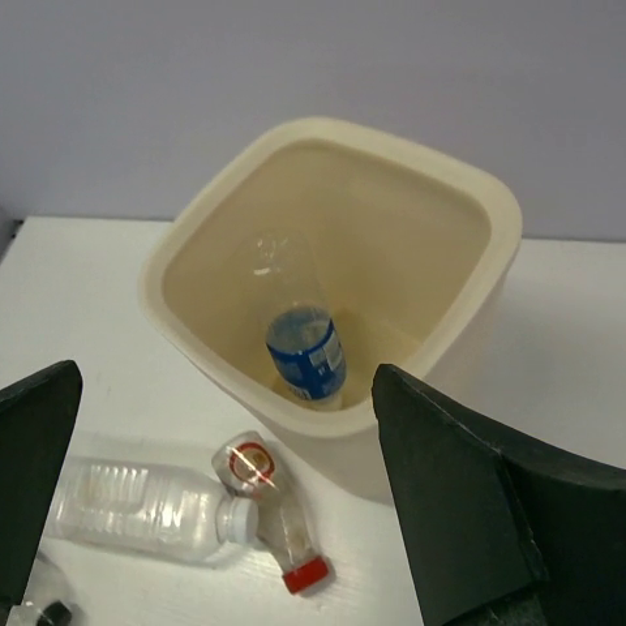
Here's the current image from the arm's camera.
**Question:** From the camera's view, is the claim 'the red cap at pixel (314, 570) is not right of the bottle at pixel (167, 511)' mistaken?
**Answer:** yes

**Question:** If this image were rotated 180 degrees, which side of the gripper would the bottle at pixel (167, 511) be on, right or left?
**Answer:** right

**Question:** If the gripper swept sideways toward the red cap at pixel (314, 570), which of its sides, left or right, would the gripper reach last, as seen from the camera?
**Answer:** right

